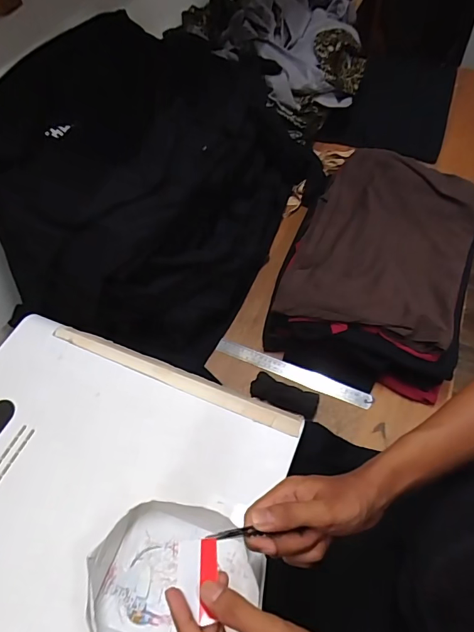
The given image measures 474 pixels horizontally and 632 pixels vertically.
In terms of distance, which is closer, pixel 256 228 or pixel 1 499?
pixel 1 499

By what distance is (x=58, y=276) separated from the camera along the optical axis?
0.71 m

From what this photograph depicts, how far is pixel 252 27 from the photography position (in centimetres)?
105.5

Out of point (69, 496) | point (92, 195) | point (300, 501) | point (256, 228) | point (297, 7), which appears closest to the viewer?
point (300, 501)

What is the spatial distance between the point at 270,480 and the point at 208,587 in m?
0.22

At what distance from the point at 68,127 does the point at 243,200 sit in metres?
0.35

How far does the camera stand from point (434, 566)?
37.0 cm

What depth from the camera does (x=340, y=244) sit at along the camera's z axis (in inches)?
32.65

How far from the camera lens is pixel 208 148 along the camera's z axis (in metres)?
0.75

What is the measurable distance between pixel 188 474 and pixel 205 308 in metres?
0.34

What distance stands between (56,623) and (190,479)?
207mm

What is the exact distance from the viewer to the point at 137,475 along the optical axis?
1.847 ft

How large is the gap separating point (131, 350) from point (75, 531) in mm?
257

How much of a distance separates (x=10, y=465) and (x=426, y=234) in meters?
0.86

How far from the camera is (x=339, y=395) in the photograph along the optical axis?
75.4cm

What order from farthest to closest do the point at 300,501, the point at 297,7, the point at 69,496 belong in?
the point at 297,7 → the point at 69,496 → the point at 300,501

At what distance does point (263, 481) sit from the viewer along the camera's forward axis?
540 millimetres

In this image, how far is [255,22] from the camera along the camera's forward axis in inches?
41.32

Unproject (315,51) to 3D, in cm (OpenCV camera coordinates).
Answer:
(22.1, -73.2, 107.1)

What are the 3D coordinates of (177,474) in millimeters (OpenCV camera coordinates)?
(-77, 211, 557)

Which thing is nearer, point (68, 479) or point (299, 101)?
point (68, 479)

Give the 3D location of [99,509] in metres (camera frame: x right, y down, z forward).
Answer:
(-0.177, 0.252, 0.552)

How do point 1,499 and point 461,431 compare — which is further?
point 1,499
